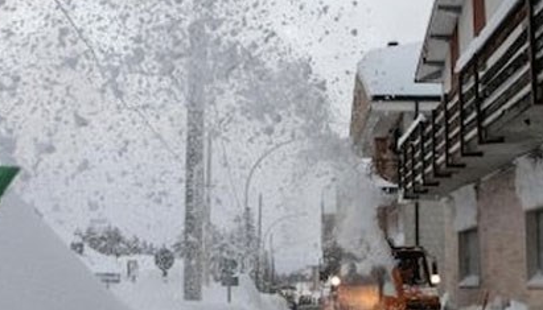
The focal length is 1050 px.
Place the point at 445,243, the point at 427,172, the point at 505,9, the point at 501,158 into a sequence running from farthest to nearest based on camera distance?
the point at 445,243 > the point at 427,172 > the point at 501,158 > the point at 505,9

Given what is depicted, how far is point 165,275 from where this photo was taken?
3433 centimetres

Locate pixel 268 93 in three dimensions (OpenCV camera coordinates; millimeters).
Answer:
(-52, -1225, 20600)

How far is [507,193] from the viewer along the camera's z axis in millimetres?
19425

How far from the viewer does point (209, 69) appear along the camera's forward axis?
1868 cm

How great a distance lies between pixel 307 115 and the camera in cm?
2297

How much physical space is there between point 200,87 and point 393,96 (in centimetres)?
1975

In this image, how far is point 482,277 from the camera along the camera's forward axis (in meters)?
21.8

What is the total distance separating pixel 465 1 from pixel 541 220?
28.2ft

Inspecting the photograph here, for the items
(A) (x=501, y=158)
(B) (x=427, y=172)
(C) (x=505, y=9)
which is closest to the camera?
(C) (x=505, y=9)

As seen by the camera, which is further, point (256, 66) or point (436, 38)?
point (436, 38)

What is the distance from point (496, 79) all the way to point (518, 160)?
9.77ft

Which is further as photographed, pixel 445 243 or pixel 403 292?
pixel 445 243

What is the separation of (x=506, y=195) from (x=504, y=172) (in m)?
0.46

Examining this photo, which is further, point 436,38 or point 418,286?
point 436,38

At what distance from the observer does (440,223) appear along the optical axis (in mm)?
34274

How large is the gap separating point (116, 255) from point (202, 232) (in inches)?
1604

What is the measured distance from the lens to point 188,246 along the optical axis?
21.7 meters

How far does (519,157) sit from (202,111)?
19.3 ft

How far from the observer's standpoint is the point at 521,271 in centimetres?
1853

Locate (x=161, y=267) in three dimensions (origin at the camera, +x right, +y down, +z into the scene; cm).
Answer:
(-301, 308, 2881)

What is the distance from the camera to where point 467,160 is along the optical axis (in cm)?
1906

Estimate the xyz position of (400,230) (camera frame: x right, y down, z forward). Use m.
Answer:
(4.67, 2.71, 37.96)
